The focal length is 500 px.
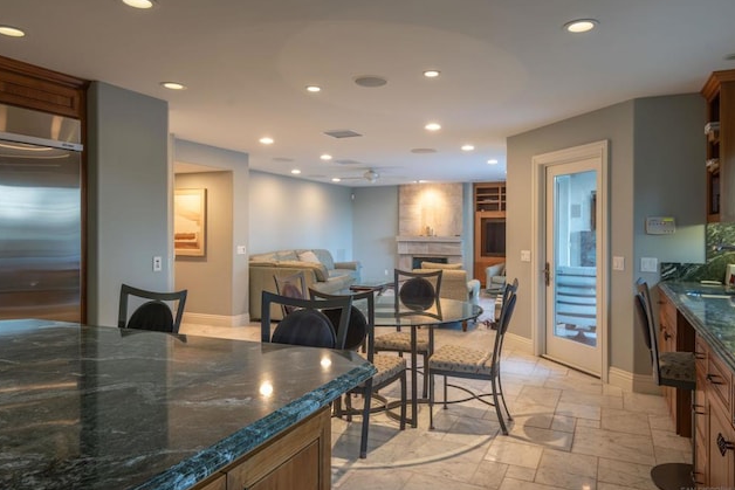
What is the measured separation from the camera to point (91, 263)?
3.66 metres

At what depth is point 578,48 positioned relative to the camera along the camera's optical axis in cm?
296

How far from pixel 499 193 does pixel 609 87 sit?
7.56 m

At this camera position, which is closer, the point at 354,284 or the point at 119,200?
the point at 119,200

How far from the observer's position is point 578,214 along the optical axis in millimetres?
4908

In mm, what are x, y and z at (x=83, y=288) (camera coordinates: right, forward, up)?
(-2105, 3668, -321)

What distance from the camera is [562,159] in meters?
4.96

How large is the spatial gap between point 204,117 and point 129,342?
130 inches

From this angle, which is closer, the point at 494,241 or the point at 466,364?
the point at 466,364

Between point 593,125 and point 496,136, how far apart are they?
1297 millimetres

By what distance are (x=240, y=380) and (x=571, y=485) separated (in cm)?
208

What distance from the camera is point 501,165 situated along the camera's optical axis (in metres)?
8.27

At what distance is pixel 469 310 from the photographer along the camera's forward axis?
3727 mm

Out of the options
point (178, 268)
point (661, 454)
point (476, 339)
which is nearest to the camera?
point (661, 454)

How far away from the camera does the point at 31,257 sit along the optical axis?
11.0ft

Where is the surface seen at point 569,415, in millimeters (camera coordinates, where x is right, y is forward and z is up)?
(1478, 3625, -1251)

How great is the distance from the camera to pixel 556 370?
4.82 metres

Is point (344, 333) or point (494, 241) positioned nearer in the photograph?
point (344, 333)

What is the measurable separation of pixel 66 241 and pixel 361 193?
29.2ft

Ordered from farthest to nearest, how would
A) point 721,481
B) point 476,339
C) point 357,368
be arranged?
point 476,339
point 721,481
point 357,368

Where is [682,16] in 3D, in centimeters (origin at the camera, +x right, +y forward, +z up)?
(162, 255, 117)

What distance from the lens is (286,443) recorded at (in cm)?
122

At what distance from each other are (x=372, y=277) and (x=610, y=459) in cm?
873
